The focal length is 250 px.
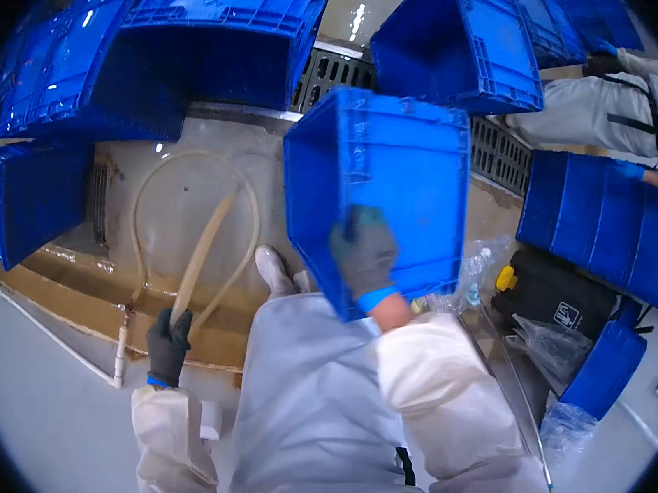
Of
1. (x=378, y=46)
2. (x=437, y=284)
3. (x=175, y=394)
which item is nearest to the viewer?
(x=175, y=394)

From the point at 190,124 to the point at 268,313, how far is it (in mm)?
742

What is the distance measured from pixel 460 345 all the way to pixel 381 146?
305mm

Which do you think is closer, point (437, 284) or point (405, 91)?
point (437, 284)

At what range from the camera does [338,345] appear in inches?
21.73

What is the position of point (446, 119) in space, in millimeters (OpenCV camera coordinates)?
(214, -233, 381)

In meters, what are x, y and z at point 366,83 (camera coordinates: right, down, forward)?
(0.151, -0.670, 0.870)

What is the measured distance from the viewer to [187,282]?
1.123 ft

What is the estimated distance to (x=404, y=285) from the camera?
1.458 ft

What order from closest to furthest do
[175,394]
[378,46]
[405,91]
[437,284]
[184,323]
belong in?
1. [175,394]
2. [184,323]
3. [437,284]
4. [378,46]
5. [405,91]

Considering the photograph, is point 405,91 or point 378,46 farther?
point 405,91

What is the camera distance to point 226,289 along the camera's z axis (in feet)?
2.946

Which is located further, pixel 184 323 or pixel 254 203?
pixel 254 203

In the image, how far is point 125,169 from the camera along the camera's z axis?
2.479ft

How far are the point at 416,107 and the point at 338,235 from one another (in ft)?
0.832

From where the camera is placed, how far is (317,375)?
47.8cm

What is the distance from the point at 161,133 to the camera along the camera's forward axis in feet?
2.453

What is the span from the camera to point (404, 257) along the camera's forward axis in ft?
1.410

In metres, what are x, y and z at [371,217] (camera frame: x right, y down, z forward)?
(0.056, -0.039, 0.332)

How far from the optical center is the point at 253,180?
2.910ft

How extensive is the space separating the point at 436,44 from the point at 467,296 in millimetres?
1221

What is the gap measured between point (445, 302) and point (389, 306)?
90.0 centimetres

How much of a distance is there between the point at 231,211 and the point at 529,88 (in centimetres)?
105.8
